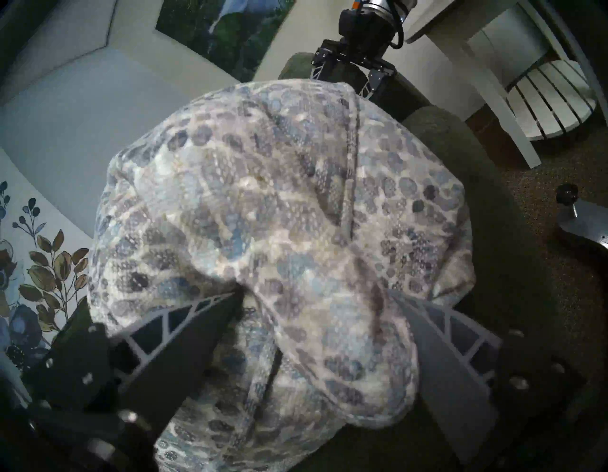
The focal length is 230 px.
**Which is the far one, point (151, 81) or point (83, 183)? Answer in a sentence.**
Point (151, 81) is the more distant one.

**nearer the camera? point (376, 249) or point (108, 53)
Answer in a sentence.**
That's point (376, 249).

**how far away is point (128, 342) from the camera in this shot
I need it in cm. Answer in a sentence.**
It's roughly 6.4cm from the lens.

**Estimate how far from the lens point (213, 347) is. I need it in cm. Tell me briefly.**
Estimated at 9.2cm.

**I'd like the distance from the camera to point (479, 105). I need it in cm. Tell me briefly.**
Roughly 110.0cm from the viewpoint.

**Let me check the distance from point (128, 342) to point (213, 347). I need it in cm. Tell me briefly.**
Somewhere around 3.6cm.

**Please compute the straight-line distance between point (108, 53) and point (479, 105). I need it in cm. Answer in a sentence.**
It's about 256.7cm.

